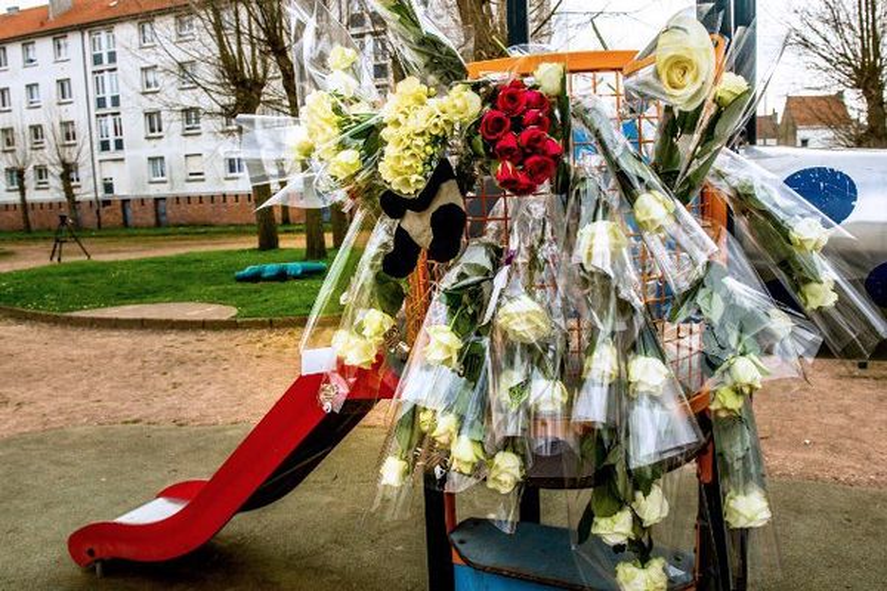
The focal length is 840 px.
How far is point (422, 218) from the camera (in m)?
2.148
